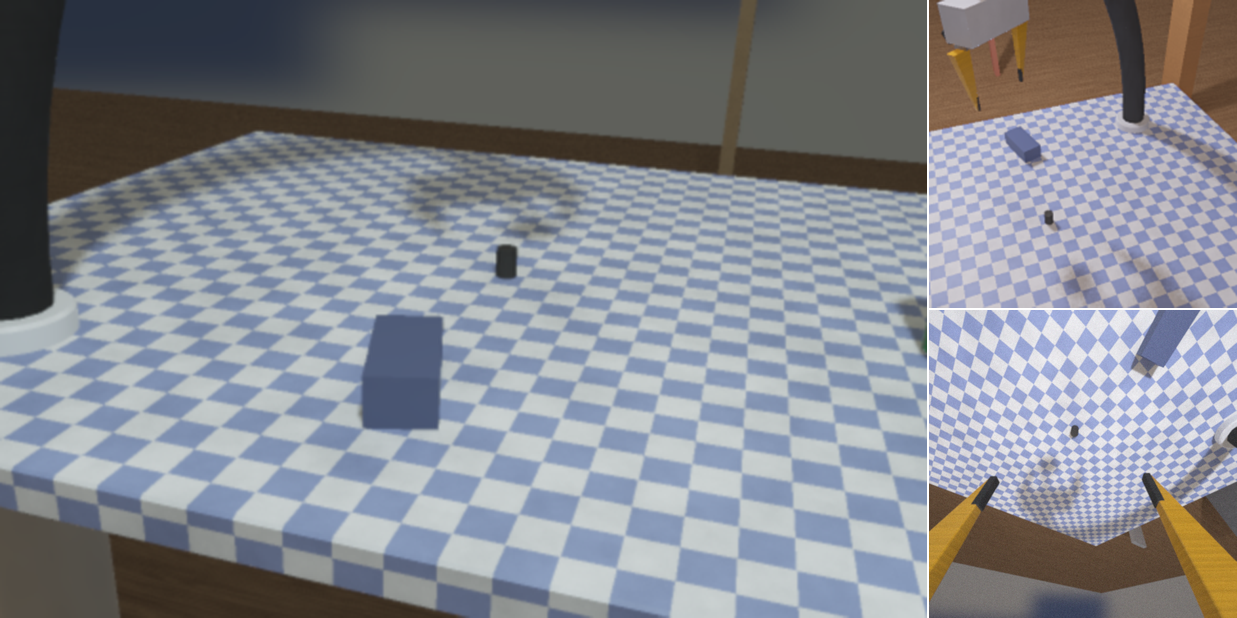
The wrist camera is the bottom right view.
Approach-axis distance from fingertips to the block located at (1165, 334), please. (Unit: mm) ~222 millimetres.
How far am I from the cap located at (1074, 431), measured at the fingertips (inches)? ~9.9 inches.
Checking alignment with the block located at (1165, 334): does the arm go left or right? Right.
